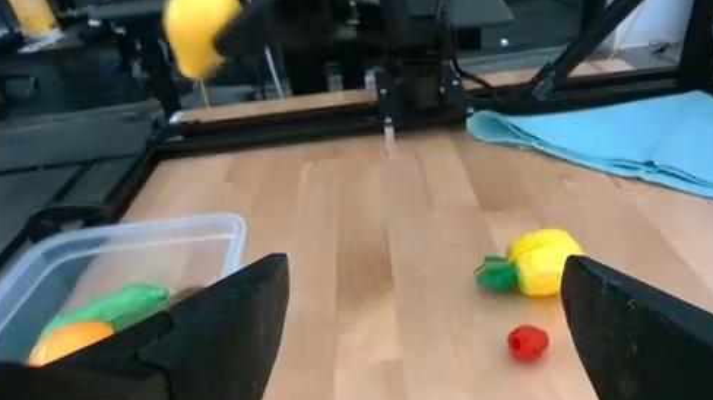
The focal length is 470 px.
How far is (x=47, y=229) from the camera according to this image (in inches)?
18.92

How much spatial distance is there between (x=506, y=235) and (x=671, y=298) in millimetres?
345

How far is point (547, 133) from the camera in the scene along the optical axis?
0.54 metres

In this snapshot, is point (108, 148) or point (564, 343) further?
point (108, 148)

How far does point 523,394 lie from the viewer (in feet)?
0.94

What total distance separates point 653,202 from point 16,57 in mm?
1951

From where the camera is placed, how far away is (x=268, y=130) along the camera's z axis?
63.8cm

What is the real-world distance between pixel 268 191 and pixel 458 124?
0.26 m

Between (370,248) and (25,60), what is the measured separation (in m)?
1.76

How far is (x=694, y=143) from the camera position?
480 millimetres

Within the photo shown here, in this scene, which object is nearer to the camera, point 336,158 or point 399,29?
point 399,29

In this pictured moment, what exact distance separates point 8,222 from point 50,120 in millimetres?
1315

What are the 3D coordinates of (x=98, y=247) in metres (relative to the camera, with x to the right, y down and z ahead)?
(-0.205, 0.038, 0.387)

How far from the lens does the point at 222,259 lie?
15.51 inches

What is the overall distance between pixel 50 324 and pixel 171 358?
35.0cm

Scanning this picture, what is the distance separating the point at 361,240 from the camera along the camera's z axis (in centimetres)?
43.8

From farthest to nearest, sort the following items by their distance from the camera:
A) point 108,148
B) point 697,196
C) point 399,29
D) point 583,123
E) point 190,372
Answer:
1. point 108,148
2. point 583,123
3. point 697,196
4. point 399,29
5. point 190,372

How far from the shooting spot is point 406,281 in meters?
0.39

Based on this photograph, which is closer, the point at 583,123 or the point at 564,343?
the point at 564,343

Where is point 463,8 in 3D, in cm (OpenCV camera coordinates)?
(20.5, -36.6, 88.1)

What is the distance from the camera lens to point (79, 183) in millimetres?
2445

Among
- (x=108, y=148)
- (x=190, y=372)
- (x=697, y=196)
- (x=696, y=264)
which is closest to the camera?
(x=190, y=372)

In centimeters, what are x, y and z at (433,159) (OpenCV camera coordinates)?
(9.0, -4.7, 54.6)
